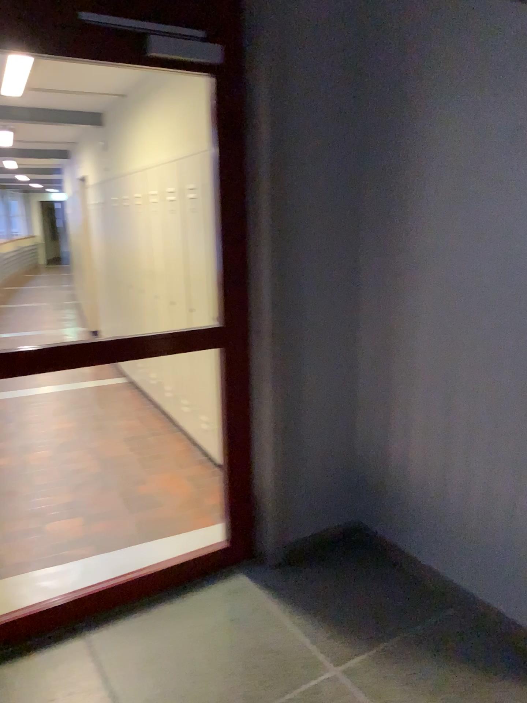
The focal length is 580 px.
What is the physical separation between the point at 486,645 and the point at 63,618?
1.57 meters

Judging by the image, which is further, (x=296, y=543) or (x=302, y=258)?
(x=296, y=543)

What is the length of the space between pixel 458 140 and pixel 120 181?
324 cm

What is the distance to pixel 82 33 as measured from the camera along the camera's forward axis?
1919 mm

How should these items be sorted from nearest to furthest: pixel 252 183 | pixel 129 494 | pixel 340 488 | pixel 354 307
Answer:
1. pixel 252 183
2. pixel 354 307
3. pixel 340 488
4. pixel 129 494

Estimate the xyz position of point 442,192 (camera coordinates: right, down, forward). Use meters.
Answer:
(0.66, -0.55, 2.13)

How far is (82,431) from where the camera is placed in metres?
4.25

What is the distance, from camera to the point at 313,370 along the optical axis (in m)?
2.61

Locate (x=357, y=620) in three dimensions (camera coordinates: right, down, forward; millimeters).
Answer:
(361, 1057, 2221)

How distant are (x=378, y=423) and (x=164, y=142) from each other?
2215 millimetres

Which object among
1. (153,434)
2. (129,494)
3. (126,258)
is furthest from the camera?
(126,258)

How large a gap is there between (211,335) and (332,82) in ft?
3.81

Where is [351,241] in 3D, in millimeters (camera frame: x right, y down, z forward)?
(395, -453, 2582)

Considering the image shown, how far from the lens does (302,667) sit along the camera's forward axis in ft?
6.56

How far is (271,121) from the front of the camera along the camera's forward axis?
2252 mm

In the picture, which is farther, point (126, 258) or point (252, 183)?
point (126, 258)

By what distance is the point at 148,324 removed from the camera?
4.41 meters

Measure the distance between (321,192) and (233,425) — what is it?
1059mm

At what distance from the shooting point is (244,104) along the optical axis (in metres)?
2.22

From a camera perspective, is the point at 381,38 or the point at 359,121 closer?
the point at 381,38

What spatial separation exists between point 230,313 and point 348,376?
2.28 feet

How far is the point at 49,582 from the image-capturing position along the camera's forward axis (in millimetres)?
2461

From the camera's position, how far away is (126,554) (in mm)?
2705
